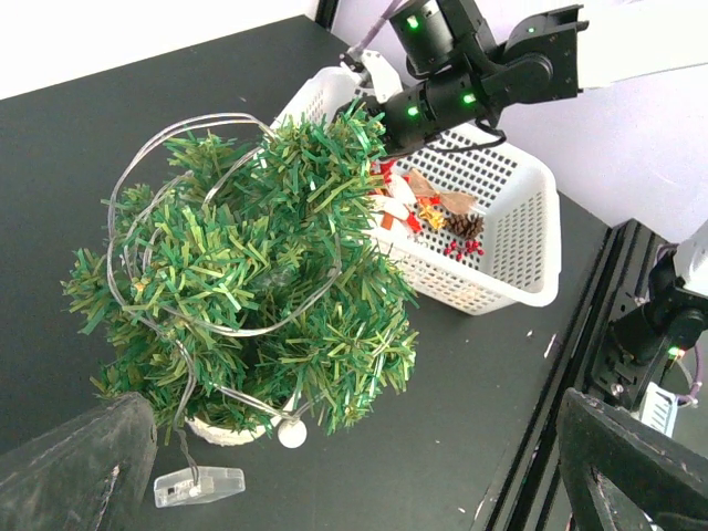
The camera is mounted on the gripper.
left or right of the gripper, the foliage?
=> left
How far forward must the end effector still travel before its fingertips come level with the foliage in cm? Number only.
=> 9.6
